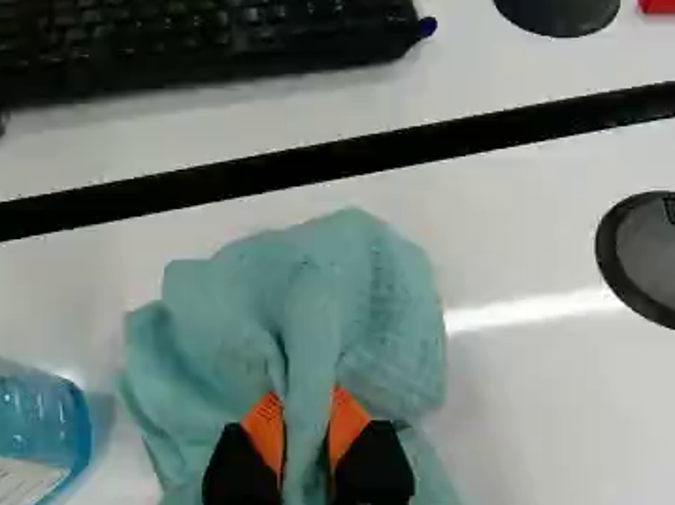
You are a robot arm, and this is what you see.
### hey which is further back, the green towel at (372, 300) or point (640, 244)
point (640, 244)

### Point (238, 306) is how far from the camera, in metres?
about 0.162 m

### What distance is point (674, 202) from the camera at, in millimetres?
about 294 mm

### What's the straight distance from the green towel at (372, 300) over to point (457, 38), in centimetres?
about 26.2 cm

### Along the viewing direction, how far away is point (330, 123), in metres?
about 0.321 m

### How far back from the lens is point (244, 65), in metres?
about 0.323 m

